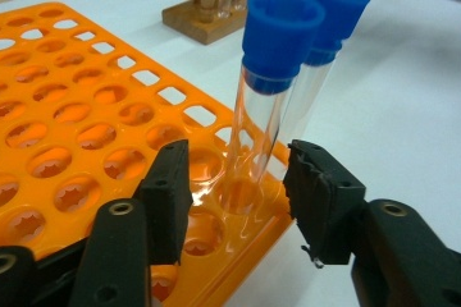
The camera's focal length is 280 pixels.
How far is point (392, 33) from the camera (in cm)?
33.7
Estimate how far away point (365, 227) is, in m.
0.068
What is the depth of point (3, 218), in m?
0.100
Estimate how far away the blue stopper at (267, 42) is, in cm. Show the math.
True span: about 1.4 cm
Endpoints: (244, 39), (308, 49)
Apparent span = sqrt((308 - 244)^2 + (49 - 39)^2) = 65 px
Depth = focal length * true span / apparent span = 280 * 1.4 / 65 = 6.0 cm
